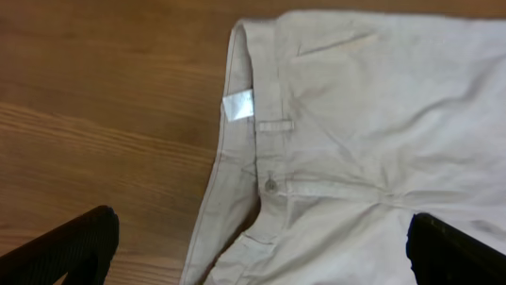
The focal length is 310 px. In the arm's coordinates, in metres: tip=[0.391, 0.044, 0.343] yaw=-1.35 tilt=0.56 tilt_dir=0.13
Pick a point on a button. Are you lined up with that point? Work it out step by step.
Button: pixel (270, 187)
Where the gripper would land: (249, 163)
Gap right in the picture ≈ 0.031 m
Gap up in the picture ≈ -0.035 m
Picture right, in the arm's axes = (cos(yaw), sin(yaw)) = (cos(-1.35), sin(-1.35)) = (0.219, -0.976)
Picture up, in the arm's axes = (-sin(yaw), cos(yaw)) = (0.976, 0.219)
Move = gap right × picture right + gap up × picture up = 0.031 × (0.219, -0.976) + (-0.035) × (0.976, 0.219) = (-0.027, -0.038) m
New position = tip + move = (0.391, 0.044) + (-0.027, -0.038) = (0.364, 0.006) m
Length of the move = √((-0.027)² + (-0.038)²) = 0.047 m
Lined up (within 0.02 m)? 0.047 ≥ 0.02, so no
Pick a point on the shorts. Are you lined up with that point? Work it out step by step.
Shorts: pixel (405, 125)
Where the gripper would land: (249, 163)
Gap right in the picture ≈ 0.233 m
Gap up in the picture ≈ 0.057 m
Picture right, in the arm's axes = (cos(yaw), sin(yaw)) = (cos(-1.35), sin(-1.35)) = (0.219, -0.976)
Picture up, in the arm's axes = (-sin(yaw), cos(yaw)) = (0.976, 0.219)
Move = gap right × picture right + gap up × picture up = 0.233 × (0.219, -0.976) + 0.057 × (0.976, 0.219) = (0.107, -0.215) m
New position = tip + move = (0.391, 0.044) + (0.107, -0.215) = (0.498, -0.171) m
Length of the move = √(0.107² + (-0.215)²) = 0.240 m
Lined up (within 0.02 m)? 0.240 ≥ 0.02, so no
